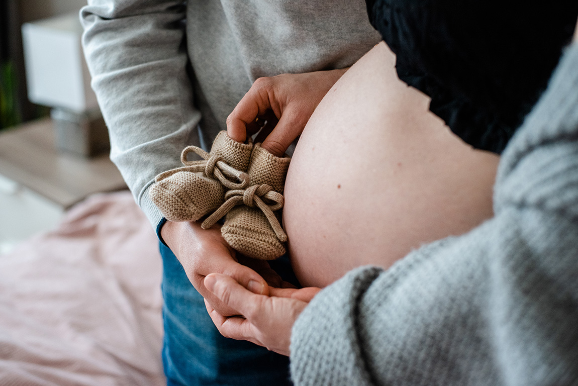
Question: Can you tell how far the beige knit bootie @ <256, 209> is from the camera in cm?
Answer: From where the picture was taken, the beige knit bootie @ <256, 209> is about 60.5 cm away.

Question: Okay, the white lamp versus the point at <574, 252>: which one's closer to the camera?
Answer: Of the white lamp and the point at <574, 252>, the shallower in depth is the point at <574, 252>.

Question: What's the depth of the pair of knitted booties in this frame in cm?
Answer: The pair of knitted booties has a depth from the camera of 59.6 cm.

